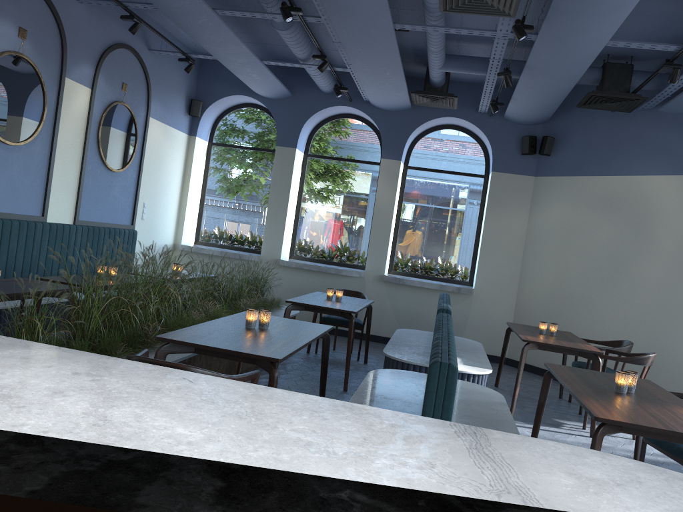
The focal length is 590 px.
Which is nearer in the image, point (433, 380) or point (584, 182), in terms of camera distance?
point (433, 380)

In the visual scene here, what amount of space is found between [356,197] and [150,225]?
3.10 metres

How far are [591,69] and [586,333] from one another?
10.4ft

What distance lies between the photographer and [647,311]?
269 inches

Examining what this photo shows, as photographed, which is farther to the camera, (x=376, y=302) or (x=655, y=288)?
(x=376, y=302)

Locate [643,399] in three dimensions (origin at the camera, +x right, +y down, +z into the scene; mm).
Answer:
(1699, 809, 3329)

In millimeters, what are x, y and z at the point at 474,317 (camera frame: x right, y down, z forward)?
(1899, 880, 8439)

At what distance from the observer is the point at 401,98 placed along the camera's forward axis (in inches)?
313

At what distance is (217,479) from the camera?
0.88 meters

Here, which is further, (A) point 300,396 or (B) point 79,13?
(B) point 79,13

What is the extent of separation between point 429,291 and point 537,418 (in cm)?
443

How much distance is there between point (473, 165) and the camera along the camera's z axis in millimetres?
8929

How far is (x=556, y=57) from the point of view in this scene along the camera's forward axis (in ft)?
18.1

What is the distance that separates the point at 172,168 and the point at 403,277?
3.80 meters

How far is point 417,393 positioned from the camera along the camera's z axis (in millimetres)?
3991

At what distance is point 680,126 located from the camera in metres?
6.74

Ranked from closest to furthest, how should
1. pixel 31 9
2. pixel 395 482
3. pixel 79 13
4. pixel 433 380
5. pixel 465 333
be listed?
pixel 395 482 → pixel 433 380 → pixel 31 9 → pixel 79 13 → pixel 465 333

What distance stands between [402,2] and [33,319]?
4.64m

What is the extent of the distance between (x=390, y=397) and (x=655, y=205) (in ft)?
15.7

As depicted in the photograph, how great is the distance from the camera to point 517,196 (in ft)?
27.4

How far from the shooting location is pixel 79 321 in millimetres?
3387

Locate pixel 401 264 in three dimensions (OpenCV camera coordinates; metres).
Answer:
(0.93, 0.13, 9.12)

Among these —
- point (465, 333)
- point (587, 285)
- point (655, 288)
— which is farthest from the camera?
point (465, 333)
